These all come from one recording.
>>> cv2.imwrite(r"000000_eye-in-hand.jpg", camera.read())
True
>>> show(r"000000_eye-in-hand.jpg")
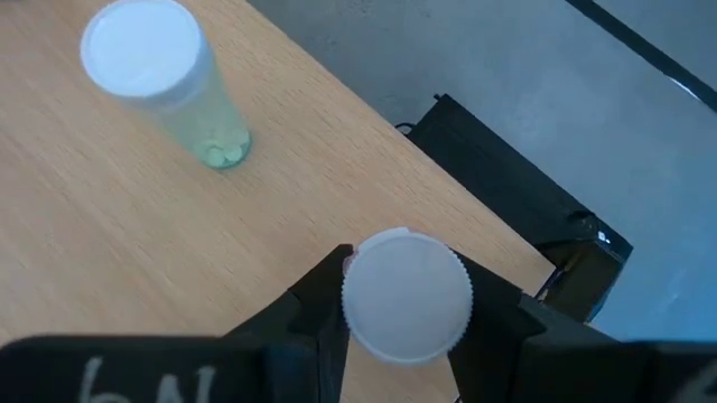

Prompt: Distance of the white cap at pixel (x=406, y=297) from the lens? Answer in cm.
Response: approximately 7.4cm

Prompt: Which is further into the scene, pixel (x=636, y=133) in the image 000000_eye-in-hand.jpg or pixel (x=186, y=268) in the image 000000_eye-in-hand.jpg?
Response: pixel (x=636, y=133) in the image 000000_eye-in-hand.jpg

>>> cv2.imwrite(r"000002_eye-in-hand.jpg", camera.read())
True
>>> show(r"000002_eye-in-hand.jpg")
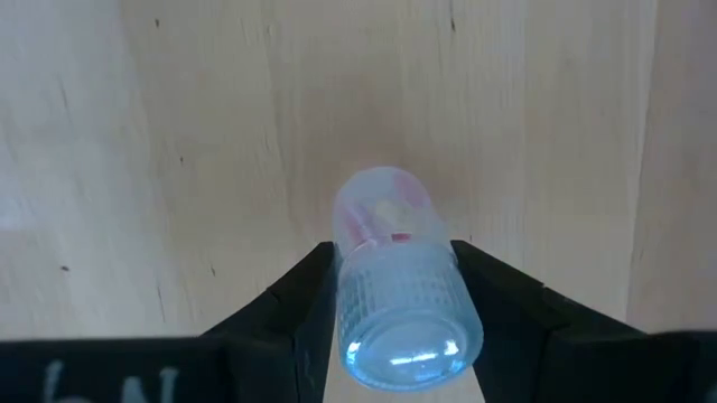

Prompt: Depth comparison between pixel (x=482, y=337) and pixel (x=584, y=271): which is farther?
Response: pixel (x=584, y=271)

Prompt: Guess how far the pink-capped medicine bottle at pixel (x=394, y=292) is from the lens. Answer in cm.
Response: approximately 7.8cm

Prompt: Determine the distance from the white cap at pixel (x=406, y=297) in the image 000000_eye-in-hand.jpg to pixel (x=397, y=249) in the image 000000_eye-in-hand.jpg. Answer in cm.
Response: approximately 1.0cm

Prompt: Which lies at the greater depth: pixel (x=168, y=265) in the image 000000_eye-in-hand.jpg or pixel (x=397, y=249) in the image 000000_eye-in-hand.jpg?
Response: pixel (x=168, y=265) in the image 000000_eye-in-hand.jpg

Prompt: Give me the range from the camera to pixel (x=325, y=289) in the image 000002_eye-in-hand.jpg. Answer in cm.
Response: approximately 8.2cm

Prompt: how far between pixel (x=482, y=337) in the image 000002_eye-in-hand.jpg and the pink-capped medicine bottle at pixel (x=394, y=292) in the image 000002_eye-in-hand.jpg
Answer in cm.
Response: approximately 2.2cm

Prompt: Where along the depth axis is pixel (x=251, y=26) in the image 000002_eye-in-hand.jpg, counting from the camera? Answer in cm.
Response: approximately 12.6cm

